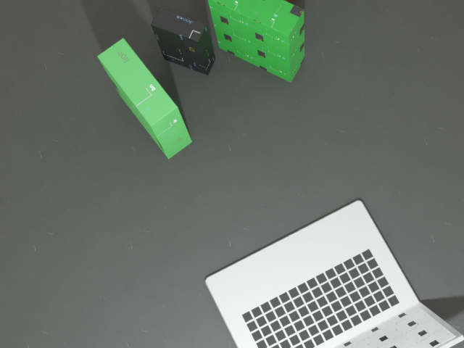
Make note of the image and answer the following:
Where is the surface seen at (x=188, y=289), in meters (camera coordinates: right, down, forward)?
(-0.082, 0.215, 1.553)

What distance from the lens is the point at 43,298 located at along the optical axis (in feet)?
5.157

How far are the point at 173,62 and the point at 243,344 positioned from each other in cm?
57.6

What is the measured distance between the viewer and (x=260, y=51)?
158.5 cm

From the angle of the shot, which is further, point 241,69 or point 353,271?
point 241,69

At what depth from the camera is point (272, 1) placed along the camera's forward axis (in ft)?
4.822

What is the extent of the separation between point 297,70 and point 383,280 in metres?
0.446

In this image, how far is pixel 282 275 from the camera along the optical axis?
153.3cm

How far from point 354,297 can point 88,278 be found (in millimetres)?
497

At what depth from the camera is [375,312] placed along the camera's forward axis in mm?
1499

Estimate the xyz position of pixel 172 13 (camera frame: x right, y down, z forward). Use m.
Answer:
(-0.110, -0.296, 1.540)

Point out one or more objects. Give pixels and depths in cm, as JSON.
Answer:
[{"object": "laptop", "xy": [326, 292], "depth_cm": 151.6}]

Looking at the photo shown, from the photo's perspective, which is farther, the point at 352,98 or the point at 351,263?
the point at 352,98

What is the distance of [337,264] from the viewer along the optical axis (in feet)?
5.018

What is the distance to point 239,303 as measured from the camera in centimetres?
152.5

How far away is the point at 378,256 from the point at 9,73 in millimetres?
825

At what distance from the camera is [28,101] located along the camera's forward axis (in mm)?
1688
